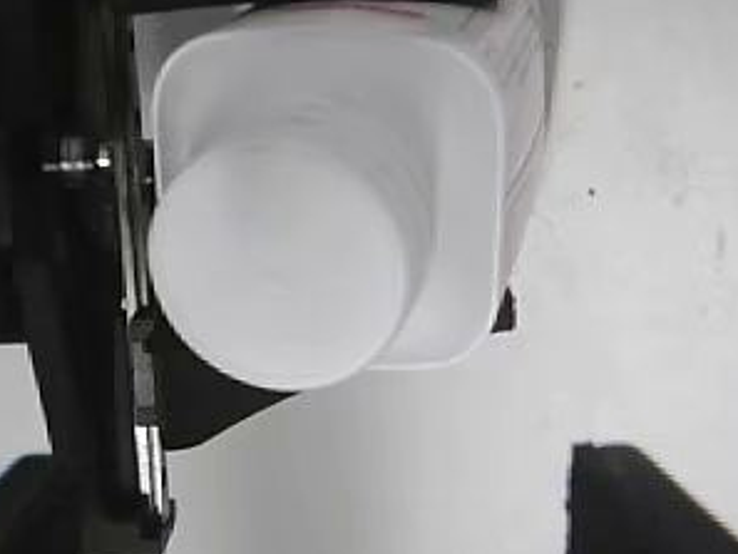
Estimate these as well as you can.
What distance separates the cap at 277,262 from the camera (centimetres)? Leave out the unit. 16.7
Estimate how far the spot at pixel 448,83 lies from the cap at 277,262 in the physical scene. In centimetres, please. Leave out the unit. 4.0
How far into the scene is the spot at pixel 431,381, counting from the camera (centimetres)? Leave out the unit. 31.2
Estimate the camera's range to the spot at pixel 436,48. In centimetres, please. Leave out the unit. 18.3
